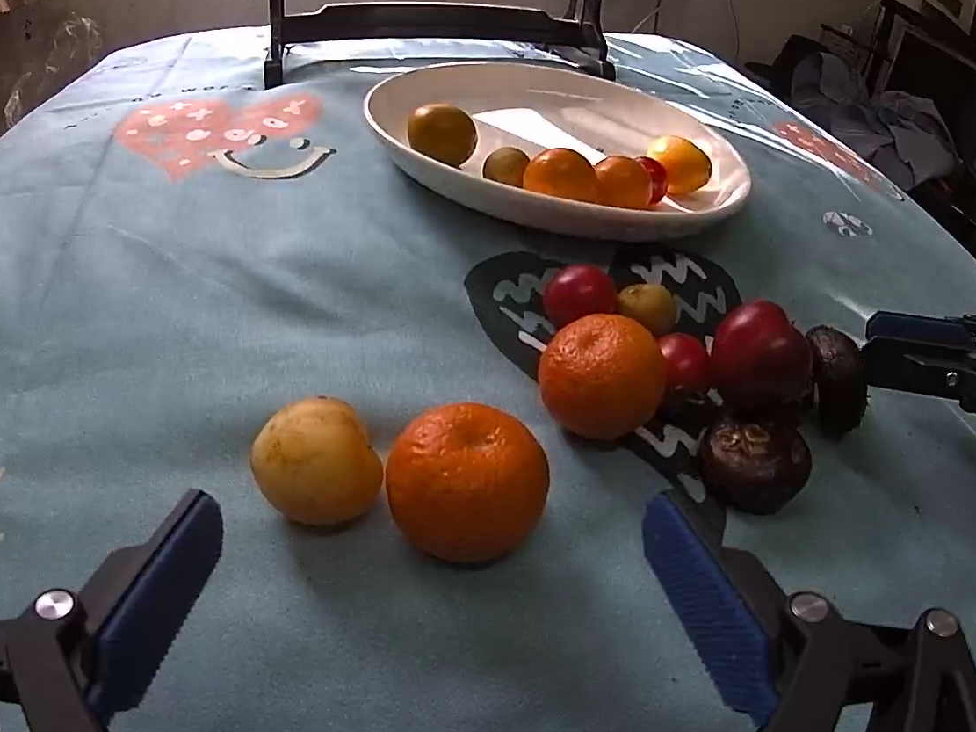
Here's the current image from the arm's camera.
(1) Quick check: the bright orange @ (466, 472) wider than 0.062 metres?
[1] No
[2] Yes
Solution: [1] No
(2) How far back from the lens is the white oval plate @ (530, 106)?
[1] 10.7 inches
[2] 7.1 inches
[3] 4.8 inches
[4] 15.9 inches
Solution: [4] 15.9 inches
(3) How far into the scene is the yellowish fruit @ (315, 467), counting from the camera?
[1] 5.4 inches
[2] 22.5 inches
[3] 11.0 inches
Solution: [1] 5.4 inches
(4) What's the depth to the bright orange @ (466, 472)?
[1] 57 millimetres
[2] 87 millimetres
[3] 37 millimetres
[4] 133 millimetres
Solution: [4] 133 millimetres
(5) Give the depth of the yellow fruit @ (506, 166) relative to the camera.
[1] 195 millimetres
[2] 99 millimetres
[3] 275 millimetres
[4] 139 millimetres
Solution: [3] 275 millimetres
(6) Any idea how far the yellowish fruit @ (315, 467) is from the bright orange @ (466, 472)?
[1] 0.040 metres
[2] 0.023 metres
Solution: [1] 0.040 metres
